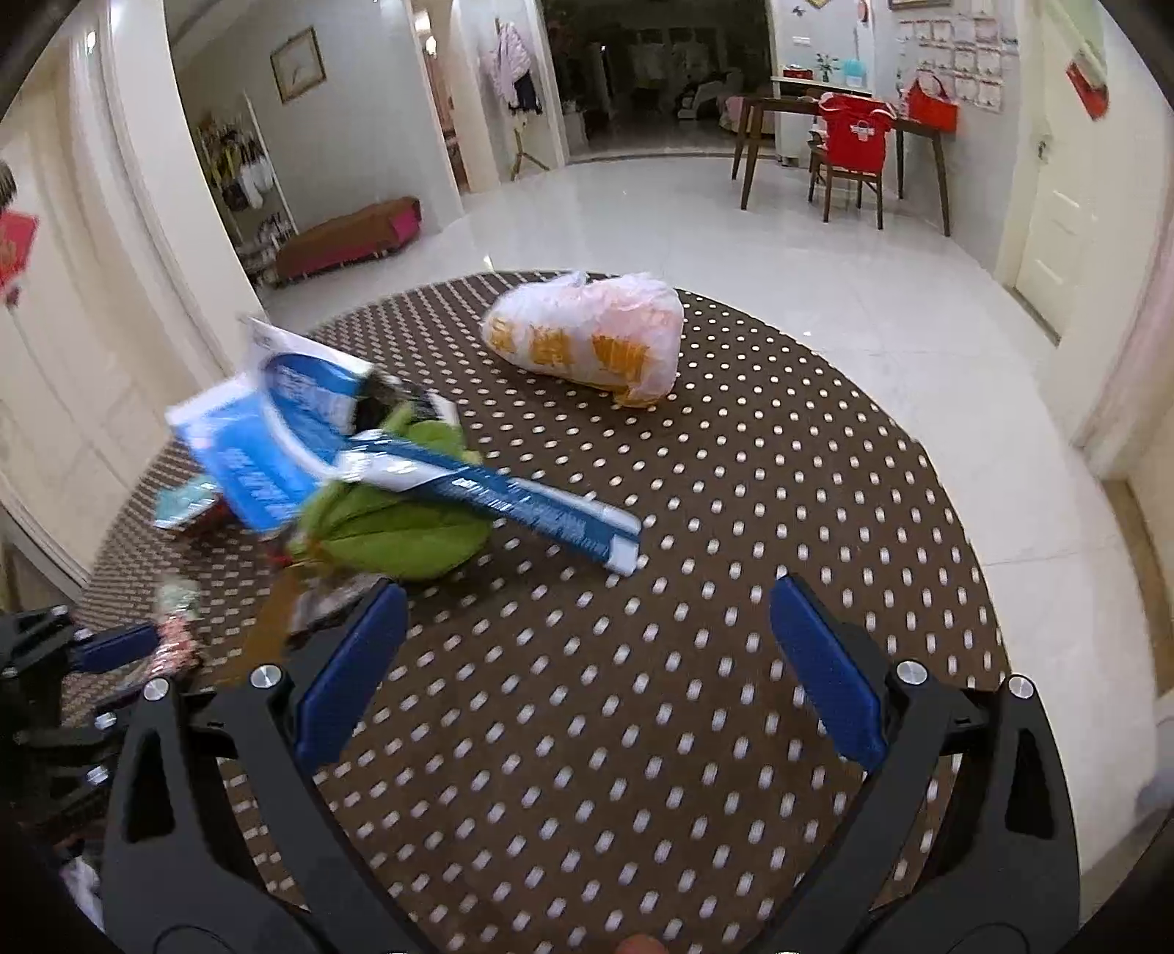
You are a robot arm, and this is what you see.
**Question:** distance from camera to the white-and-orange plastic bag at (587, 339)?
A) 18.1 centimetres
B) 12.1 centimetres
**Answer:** A

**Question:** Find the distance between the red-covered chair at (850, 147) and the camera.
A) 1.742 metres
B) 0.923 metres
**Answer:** A

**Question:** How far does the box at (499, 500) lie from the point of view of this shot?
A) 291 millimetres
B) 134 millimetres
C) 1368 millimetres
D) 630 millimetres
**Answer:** B

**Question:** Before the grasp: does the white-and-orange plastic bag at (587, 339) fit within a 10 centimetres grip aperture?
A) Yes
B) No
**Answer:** A

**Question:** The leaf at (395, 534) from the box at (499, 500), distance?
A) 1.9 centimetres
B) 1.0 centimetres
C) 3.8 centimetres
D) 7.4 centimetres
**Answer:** C

